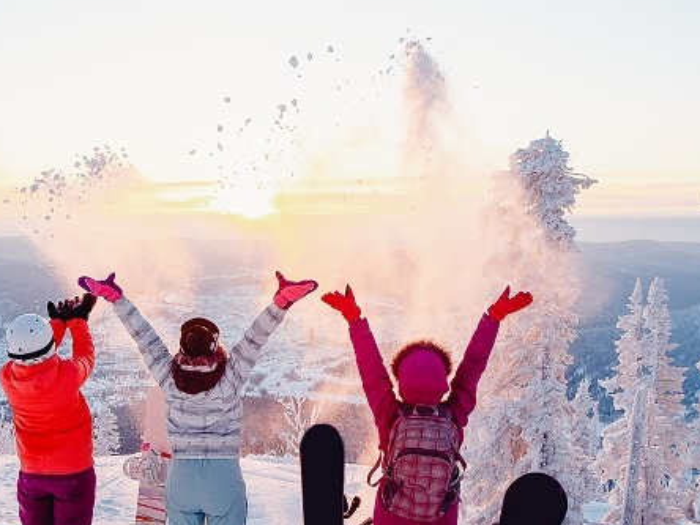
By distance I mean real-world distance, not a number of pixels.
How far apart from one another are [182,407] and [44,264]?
9.71 metres

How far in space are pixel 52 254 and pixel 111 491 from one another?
5.99 m

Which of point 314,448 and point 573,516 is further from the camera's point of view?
point 573,516

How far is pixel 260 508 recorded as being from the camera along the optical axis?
22.0 metres

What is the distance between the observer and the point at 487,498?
2110 cm

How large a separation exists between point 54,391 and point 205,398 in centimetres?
137

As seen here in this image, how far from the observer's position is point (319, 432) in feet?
26.1

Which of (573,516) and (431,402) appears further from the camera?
(573,516)

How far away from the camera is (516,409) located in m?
20.7

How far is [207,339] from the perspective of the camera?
22.2ft

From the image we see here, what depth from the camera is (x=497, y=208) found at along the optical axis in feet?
67.9

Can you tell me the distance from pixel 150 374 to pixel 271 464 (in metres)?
22.0

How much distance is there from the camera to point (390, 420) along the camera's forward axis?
22.8 ft

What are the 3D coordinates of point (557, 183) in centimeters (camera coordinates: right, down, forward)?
(508, -186, 2007)

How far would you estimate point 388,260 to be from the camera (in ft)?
81.9

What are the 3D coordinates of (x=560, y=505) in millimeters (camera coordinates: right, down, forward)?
(2123, 2514, 7900)

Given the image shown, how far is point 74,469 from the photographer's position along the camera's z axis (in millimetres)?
6783

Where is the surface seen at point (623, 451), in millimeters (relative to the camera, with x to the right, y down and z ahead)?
(10437, 7439, 30202)

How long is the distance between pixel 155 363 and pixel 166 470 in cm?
128

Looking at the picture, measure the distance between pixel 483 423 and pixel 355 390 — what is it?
33751mm
